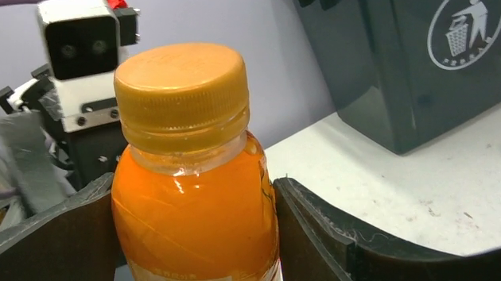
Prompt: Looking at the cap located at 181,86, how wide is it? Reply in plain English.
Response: 3.6cm or so.

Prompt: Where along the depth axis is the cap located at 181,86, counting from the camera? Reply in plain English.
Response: 8.7cm from the camera.

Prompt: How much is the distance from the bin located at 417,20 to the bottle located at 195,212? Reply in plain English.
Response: It's about 52.3cm.

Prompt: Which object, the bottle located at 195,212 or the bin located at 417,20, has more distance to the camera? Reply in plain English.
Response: The bin lies farther out.

